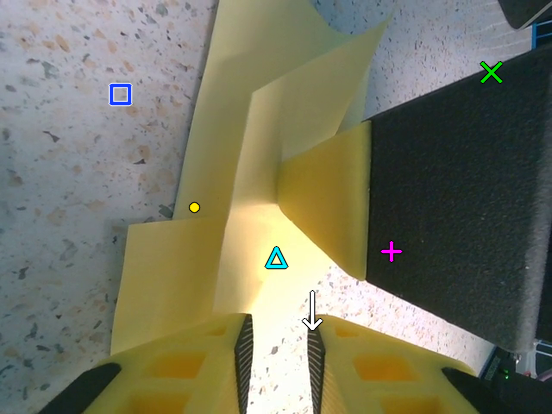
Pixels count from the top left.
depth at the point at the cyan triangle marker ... 5.2 inches
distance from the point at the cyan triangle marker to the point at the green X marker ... 3.6 inches
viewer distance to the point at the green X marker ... 2.3 inches
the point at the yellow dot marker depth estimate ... 4.2 inches
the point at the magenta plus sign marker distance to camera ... 2.8 inches
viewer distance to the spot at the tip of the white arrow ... 3.4 inches
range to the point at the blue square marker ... 3.5 inches
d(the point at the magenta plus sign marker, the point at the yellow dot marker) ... 2.4 inches
